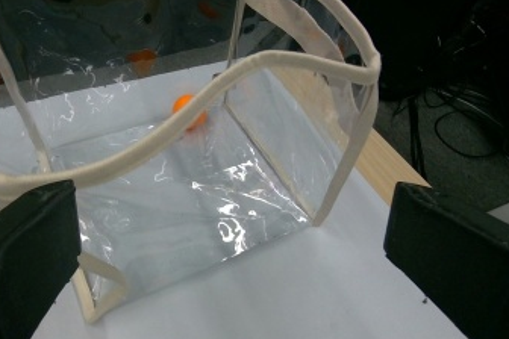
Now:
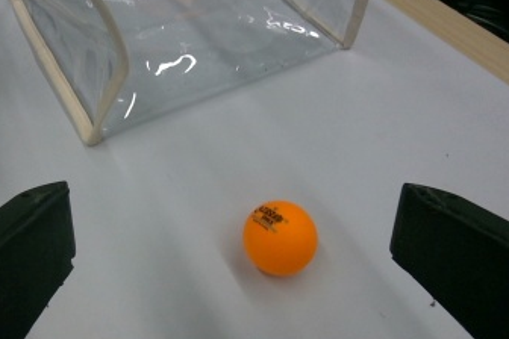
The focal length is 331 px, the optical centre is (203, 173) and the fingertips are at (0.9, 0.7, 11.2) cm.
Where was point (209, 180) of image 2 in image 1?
out of view
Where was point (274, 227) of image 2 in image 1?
out of view
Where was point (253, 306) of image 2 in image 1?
out of view
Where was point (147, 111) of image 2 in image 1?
[141, 288]
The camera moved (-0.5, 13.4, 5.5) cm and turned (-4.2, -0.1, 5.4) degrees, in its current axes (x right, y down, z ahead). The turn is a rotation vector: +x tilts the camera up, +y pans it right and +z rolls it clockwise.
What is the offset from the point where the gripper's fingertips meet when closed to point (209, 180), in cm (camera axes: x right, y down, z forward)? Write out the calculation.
Same point in image 1: out of view, so can't triangulate
Depth by eye ≈ 21.9 cm
Right of the camera = (x - centre x) · depth / focal length = (209 - 203) · 21.9 / 331 = 0.4 cm
Down from the camera = (y - centre y) · depth / focal length = (180 - 173) · 21.9 / 331 = 0.5 cm
Offset = (right, down, depth) - fingertips = (0.4, 0.5, 21.9) - (0.9, 0.7, 11.2) = (-0.5, -0.2, 10.7) cm
Between the fingers? no
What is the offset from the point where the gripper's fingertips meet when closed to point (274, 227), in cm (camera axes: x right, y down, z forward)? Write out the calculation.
Same point in image 1: out of view, so can't triangulate
Depth by eye ≈ 16.4 cm
Right of the camera = (x - centre x) · depth / focal length = (274 - 203) · 16.4 / 331 = 3.5 cm
Down from the camera = (y - centre y) · depth / focal length = (227 - 173) · 16.4 / 331 = 2.7 cm
Offset = (right, down, depth) - fingertips = (3.5, 2.7, 16.4) - (0.9, 0.7, 11.2) = (2.6, 2.0, 5.2) cm
Between the fingers? no
